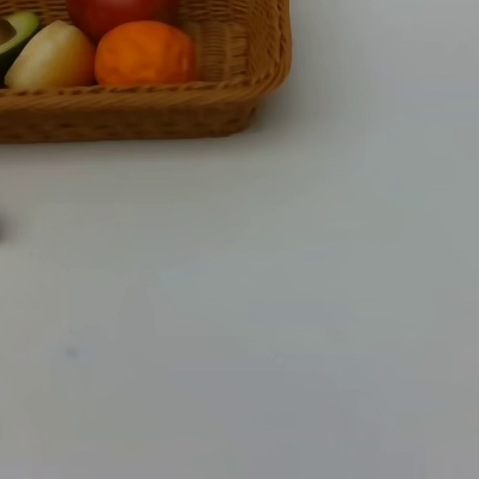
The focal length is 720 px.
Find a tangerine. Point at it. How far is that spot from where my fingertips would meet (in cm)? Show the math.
Where the fingertips would meet: pixel (274, 382), depth ~ 12.0 cm
Tangerine: pixel (143, 52), depth ~ 49.9 cm
Forward = object depth - fingertip depth = 49.9 - 12.0 = 37.9 cm
Right of the fingertips ~ -7.5 cm
Down from the fingertips ~ -13.0 cm
Distance = sqrt(forward**2 + right**2 + down**2) = sqrt(37.9**2 + (-7.5)**2 + (-13.0)**2) = 40.8 cm
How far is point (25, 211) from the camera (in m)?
0.494
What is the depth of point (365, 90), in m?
0.564
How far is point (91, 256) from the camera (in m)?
0.464
